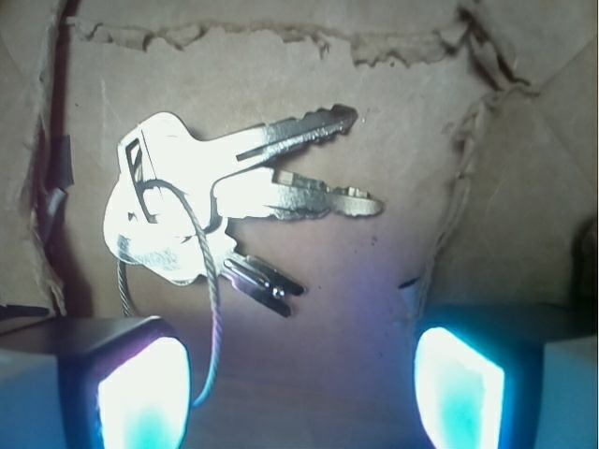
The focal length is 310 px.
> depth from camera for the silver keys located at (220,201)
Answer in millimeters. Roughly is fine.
74 mm or so.
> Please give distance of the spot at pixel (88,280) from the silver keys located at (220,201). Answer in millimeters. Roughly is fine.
I'd say 48 mm.
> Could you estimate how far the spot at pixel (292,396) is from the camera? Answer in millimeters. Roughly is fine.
It's roughly 81 mm from the lens.
